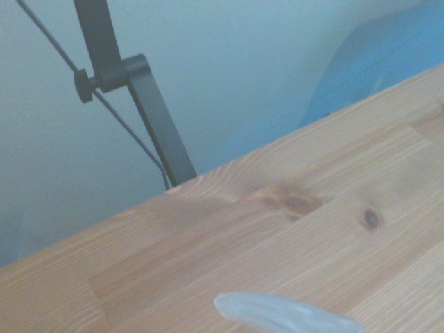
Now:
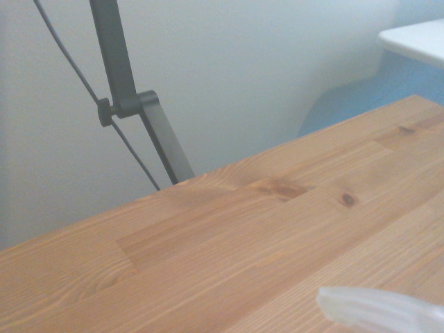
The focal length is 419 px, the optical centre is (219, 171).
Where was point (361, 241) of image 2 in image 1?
[382, 283]
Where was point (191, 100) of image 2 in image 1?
[196, 45]
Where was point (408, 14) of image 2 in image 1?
out of view
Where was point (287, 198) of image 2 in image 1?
[297, 216]
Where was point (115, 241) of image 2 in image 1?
[87, 280]
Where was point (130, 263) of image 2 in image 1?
[103, 314]
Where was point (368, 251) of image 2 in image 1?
[388, 299]
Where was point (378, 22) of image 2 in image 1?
out of view
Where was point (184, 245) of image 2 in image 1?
[169, 286]
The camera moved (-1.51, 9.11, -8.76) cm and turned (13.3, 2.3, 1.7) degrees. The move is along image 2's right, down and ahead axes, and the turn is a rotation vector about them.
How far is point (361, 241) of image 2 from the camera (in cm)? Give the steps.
Match in image 1: (382, 283)
Lens distortion: small
Corrected for the turn = (382, 283) rotated by (-13.3, -2.3, -1.7) degrees = (382, 388)
Parallax in y = 388 - 241 = 147 px
Pixels from centre = 388 - 171 = 217 px
Depth = (focal length · move down - pixels from centre · move ahead) / parallax = (419 · 9.11 - 217 · (-8.76)) / 147 = (3817.09 - (-1900.92)) / 147 = 5718.01 / 147 = 38.9 cm
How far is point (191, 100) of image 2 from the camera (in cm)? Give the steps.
Match in image 1: (196, 45)
Lens distortion: small
Corrected for the turn = (196, 45) rotated by (-13.3, -2.3, -1.7) degrees = (178, 147)
Parallax in y = 147 - 100 = 47 px
Pixels from centre = 147 - 171 = -24 px
Depth = (focal length · move down - pixels from centre · move ahead) / parallax = (419 · 9.11 - (-24) · (-8.76)) / 47 = (3817.09 - 210.24) / 47 = 3606.85 / 47 = 76.7 cm
